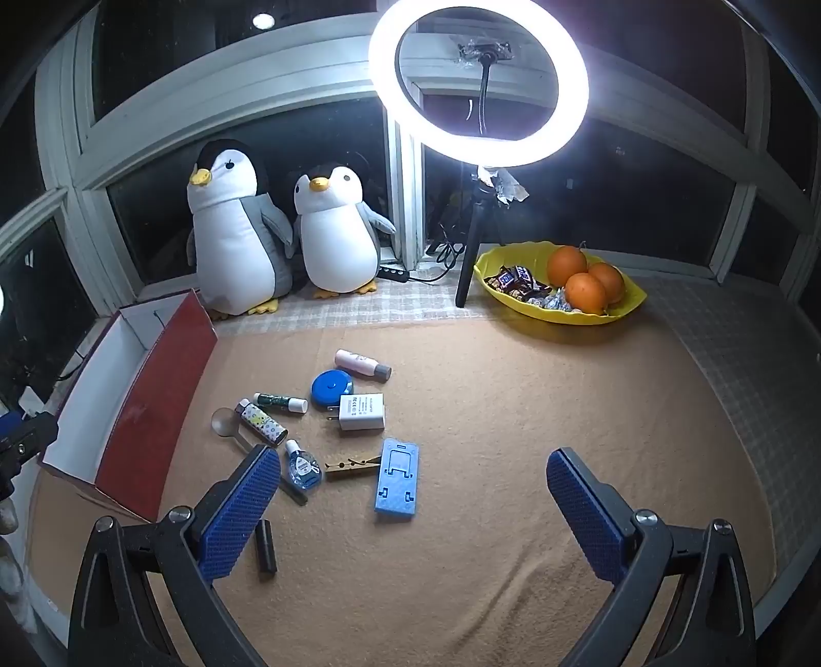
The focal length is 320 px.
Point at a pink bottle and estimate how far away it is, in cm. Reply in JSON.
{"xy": [362, 364], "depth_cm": 38.3}
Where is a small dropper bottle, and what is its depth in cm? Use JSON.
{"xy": [303, 464], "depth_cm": 28.9}
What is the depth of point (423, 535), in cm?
25.5
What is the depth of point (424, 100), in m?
0.354
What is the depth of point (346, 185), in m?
0.407
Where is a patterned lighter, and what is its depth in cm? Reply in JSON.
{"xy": [260, 422], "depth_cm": 33.2}
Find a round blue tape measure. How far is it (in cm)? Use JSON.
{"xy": [331, 388], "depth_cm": 36.1}
